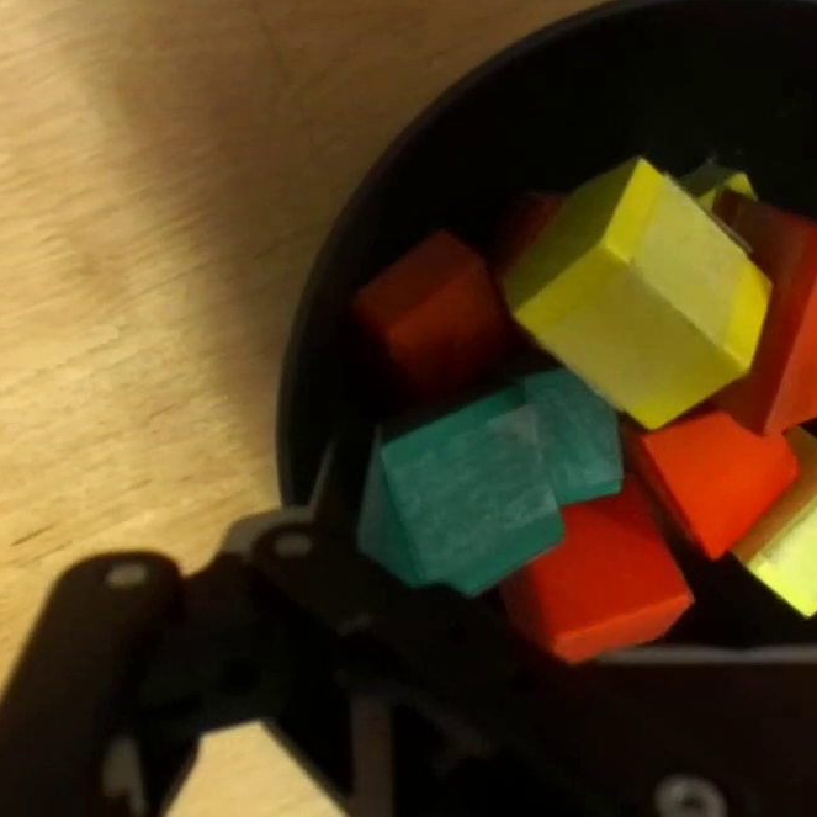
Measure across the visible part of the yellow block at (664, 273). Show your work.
True span ≈ 4.0 cm
Edges: (577, 375), (713, 217)
Span in pixels = √((713 − 577)² + (375 − 217)²) = 208 px
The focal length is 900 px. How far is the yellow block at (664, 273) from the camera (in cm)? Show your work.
Distance = focal length × true span ÷ span in pixels = 900 × 4.0 ÷ 208 = 17.3 cm
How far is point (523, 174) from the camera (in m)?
0.22
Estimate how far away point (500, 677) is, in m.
0.08
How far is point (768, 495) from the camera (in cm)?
21.3
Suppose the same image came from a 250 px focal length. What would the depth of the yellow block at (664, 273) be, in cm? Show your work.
Distance = focal length × true span ÷ span in pixels = 250 × 4.0 ÷ 208 = 4.8 cm
